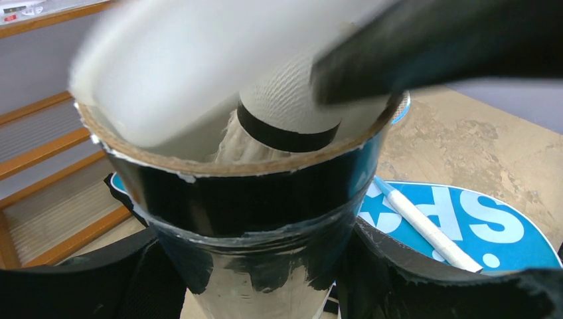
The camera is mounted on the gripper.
### Pick the nearer of the spot at pixel (12, 190) and the spot at pixel (138, 269).
spot at pixel (138, 269)

### Tell me how far into the scene the spot at pixel (319, 287) sits, measured from the camera. Give it in centimetres. Round it. Just the number.
10

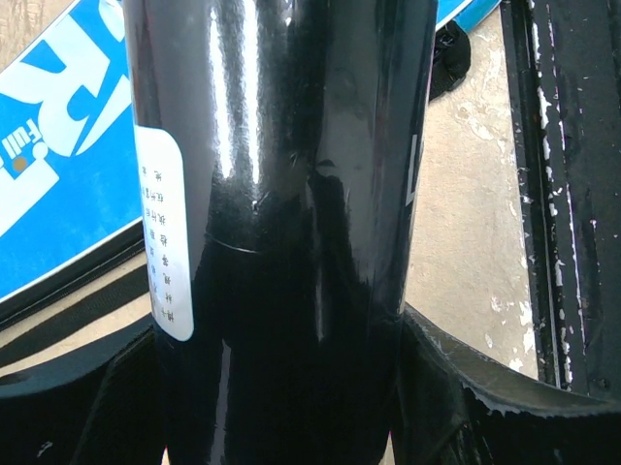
### Pick the nearer of the spot at pixel (342, 105) and the spot at pixel (566, 275).
spot at pixel (342, 105)

### Tell me how far into the scene the spot at pixel (1, 119) sits, measured from the camera. Give it in centimetres. Round it. Just the number.
32

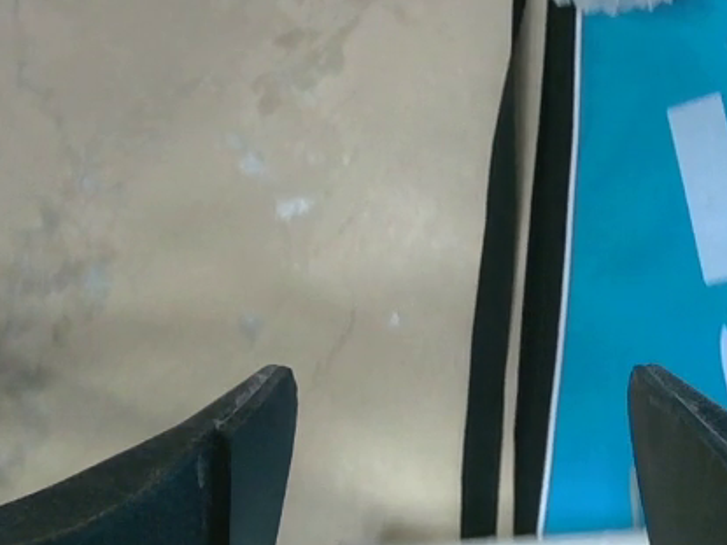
### Pick the nearer of the spot at pixel (35, 35) and the spot at pixel (635, 160).
spot at pixel (635, 160)

### Tell me how far into the scene the spot at pixel (473, 460) sits, measured from the camera. Give it in centimetres. Round it. Just the number.
37

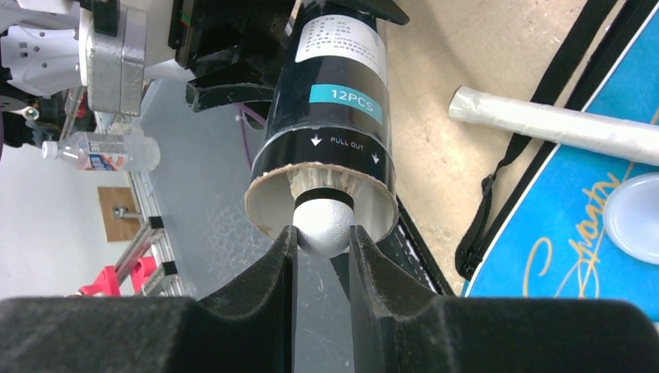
### Pick the nearer of the spot at pixel (477, 65) and the spot at pixel (651, 27).
spot at pixel (651, 27)

### Tell me how far into the scene the spot at pixel (263, 155) sits, measured from the camera. Give it in centimetres. Round it. Just the number.
15

